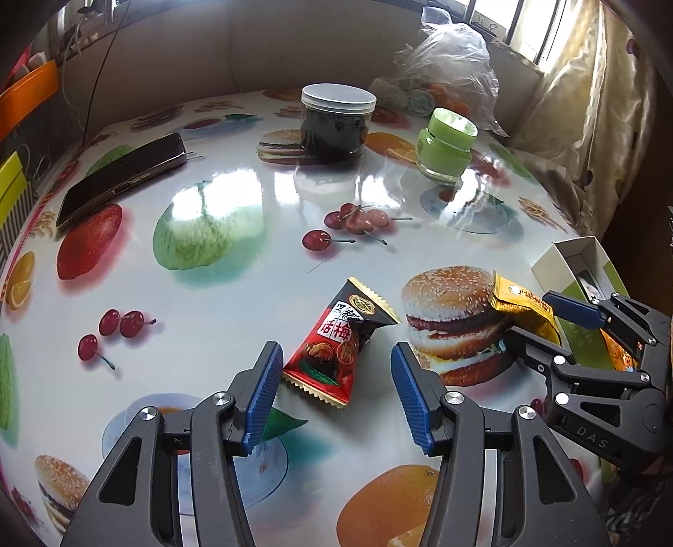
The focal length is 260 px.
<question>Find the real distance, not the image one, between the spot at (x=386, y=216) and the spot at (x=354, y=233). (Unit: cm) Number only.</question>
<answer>3.3</answer>
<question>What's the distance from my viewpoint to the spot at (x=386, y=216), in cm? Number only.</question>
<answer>18.9</answer>
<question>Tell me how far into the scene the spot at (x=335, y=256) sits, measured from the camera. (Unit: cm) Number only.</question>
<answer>16.3</answer>
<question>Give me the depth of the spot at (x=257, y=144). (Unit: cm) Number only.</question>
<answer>22.8</answer>
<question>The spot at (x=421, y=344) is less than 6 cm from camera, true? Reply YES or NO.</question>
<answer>NO</answer>
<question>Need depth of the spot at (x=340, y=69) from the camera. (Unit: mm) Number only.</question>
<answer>348</answer>
